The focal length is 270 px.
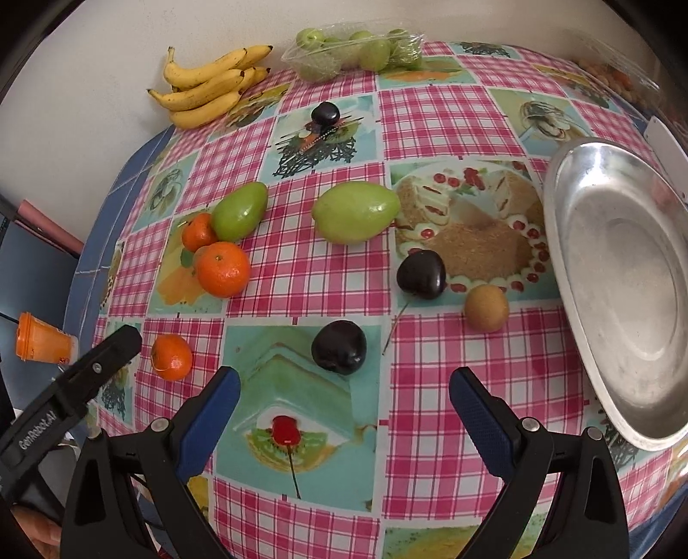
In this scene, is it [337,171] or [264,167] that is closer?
[337,171]

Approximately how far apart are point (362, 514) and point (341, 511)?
0.01 m

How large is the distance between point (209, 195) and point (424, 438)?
11.78 inches

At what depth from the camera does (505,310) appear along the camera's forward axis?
11.7 centimetres

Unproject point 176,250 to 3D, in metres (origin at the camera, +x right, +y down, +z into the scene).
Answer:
(-0.178, -0.048, 0.240)

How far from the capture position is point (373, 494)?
0.12m

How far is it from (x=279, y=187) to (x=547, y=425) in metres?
0.27

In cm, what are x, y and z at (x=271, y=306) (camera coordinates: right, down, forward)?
(-5.0, 0.8, 18.0)

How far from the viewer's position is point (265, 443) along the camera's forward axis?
0.15 meters

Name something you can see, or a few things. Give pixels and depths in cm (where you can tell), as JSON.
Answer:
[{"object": "brown fruit", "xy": [486, 308], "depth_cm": 11.9}, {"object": "plum", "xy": [339, 347], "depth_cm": 13.5}, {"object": "metal tray", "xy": [619, 275]}]

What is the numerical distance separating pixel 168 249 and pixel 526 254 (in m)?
0.33

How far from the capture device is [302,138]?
0.24 m

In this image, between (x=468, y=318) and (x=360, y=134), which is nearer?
(x=468, y=318)

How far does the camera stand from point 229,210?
7.19 inches

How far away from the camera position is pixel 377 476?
0.407ft

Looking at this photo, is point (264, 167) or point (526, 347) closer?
point (526, 347)

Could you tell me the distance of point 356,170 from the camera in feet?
0.65

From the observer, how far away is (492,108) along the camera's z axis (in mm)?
183
